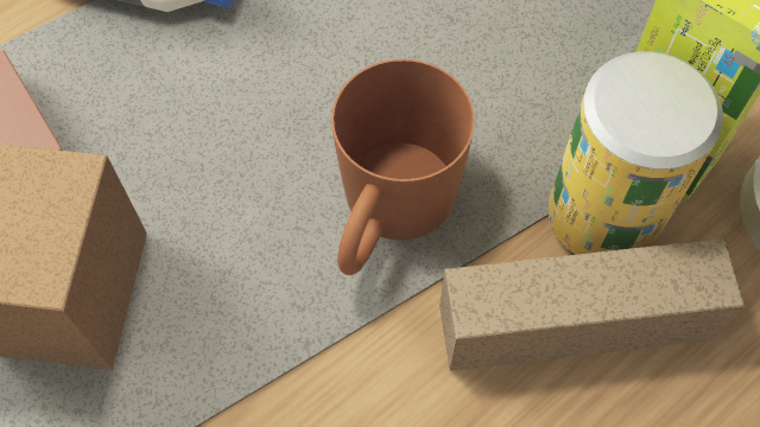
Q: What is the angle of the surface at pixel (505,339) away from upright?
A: 0°
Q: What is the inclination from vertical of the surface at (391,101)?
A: 3°
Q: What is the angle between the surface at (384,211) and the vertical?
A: 4°
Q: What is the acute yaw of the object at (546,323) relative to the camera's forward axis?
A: 84°
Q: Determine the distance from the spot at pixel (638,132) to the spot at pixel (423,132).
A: 154 millimetres
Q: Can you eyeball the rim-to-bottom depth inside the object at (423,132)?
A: 80 millimetres
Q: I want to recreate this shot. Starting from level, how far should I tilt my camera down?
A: 64°
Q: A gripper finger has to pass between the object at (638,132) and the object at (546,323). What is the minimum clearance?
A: 10 millimetres
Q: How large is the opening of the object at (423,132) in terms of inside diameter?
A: 72 millimetres
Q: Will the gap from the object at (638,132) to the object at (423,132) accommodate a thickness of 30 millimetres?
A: yes
